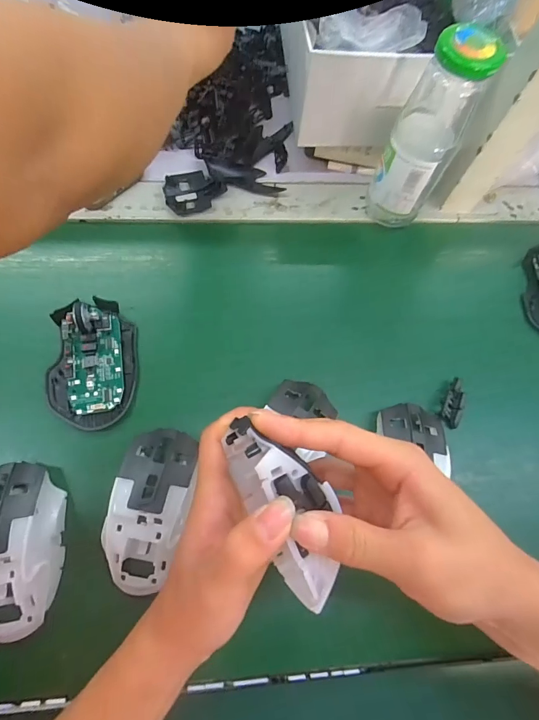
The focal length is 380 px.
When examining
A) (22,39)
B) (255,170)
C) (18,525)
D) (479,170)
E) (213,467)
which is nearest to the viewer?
(22,39)

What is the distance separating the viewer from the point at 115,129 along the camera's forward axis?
0.564ft

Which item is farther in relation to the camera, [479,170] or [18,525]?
[479,170]

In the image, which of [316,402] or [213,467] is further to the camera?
[316,402]

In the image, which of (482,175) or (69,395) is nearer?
(69,395)

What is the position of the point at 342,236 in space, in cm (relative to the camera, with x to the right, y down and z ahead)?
(9.9, -16.7, 51.0)

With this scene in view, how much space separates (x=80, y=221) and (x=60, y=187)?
281 mm

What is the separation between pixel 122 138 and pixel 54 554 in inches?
10.96

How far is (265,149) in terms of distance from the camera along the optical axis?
17.10 inches

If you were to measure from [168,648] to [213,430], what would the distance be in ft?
0.377

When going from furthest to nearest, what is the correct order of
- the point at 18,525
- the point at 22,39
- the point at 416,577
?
the point at 18,525 > the point at 416,577 > the point at 22,39

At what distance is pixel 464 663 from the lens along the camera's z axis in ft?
0.921

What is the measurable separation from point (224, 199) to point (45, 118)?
288mm

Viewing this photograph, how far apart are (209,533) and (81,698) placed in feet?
0.394

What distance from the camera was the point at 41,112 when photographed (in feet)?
0.425

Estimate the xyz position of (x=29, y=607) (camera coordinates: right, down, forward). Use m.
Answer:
(-0.166, 0.171, 0.259)

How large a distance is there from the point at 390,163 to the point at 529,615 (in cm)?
34.4

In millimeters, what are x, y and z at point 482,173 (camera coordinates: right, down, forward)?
(211, -184, 372)

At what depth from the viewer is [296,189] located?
41.5cm

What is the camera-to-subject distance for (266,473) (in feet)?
0.604

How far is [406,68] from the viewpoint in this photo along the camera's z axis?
12.40 inches

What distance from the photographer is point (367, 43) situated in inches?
12.14

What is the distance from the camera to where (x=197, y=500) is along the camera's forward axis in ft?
0.711
